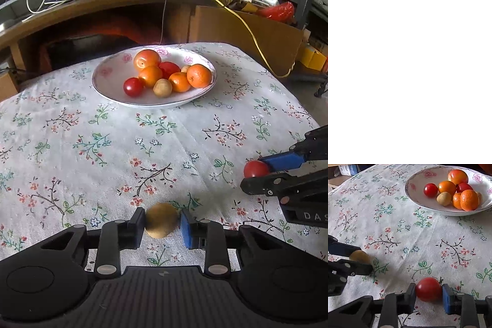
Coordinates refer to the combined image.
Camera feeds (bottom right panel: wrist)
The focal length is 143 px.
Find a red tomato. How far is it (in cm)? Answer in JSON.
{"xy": [428, 289], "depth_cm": 13.2}
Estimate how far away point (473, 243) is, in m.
0.201
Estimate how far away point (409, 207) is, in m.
0.257
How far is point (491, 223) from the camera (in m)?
0.223
